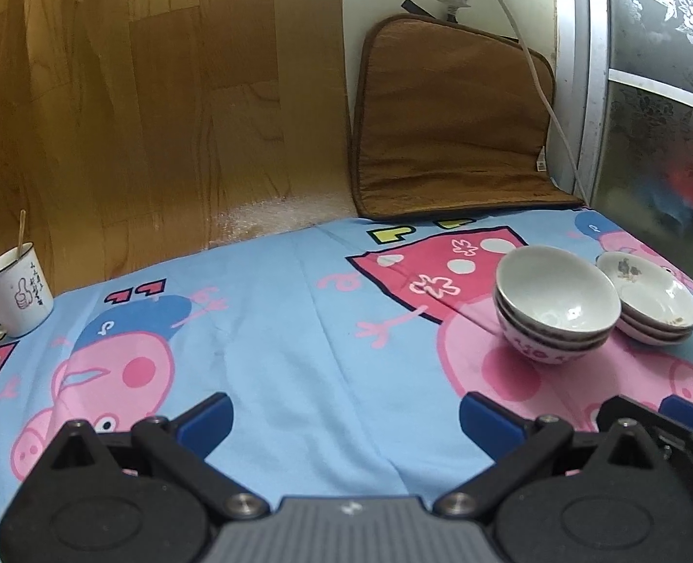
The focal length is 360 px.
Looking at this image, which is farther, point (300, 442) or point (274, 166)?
point (274, 166)

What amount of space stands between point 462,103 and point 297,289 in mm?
381

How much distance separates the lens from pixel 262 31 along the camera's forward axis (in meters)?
0.36

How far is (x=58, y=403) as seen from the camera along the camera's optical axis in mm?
208

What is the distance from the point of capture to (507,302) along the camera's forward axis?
0.21 meters

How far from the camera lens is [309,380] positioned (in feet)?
0.76

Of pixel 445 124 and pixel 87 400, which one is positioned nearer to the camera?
pixel 87 400

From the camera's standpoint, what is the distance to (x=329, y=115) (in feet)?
1.50

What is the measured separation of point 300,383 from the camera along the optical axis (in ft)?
0.76

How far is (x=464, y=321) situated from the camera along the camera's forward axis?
27.1 centimetres

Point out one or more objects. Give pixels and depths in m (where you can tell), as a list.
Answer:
- white cable [544,99]
- white mug [14,294]
- brown cushion [454,124]: 0.492 m

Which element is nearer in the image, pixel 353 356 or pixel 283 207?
pixel 353 356

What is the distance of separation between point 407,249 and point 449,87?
275 millimetres

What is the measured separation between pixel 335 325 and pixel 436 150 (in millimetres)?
355

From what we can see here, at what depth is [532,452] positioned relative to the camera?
0.07m

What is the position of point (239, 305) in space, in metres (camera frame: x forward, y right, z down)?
(0.312, -0.095, 0.020)

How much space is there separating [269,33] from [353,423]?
0.44 metres

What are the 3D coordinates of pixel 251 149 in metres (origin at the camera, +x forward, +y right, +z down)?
(0.445, -0.124, -0.175)
